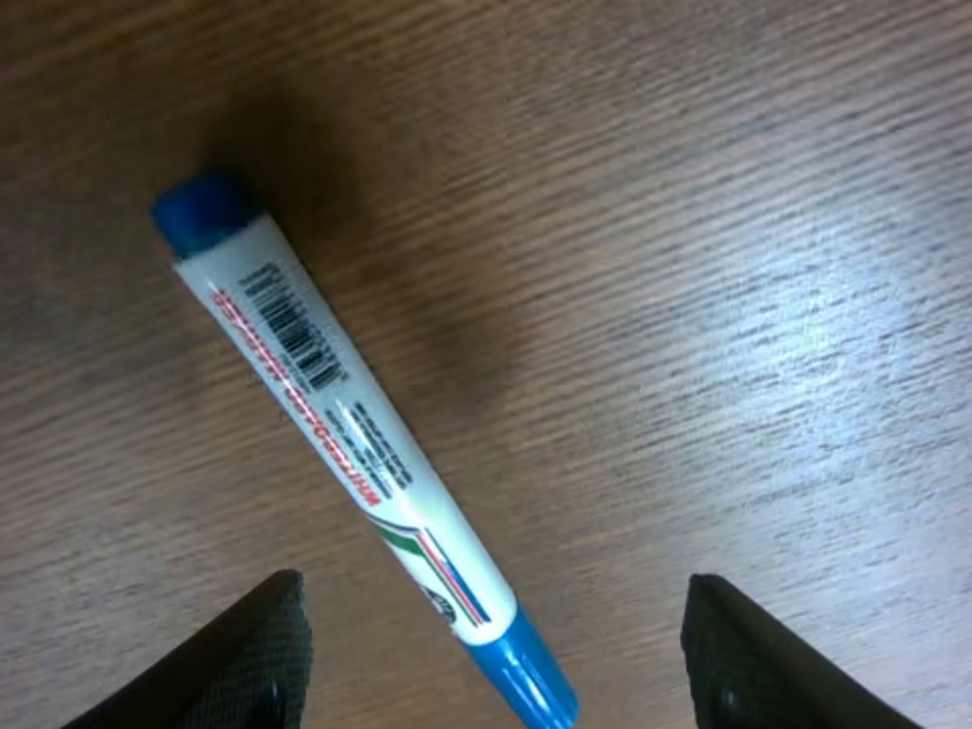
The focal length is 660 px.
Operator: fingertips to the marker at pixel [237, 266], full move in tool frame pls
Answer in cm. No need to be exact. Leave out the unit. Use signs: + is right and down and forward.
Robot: (-4, -4, 2)
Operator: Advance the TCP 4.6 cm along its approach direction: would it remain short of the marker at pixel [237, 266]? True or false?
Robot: false
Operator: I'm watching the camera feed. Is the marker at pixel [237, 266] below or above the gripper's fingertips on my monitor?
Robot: above
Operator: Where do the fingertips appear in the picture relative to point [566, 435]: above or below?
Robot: below
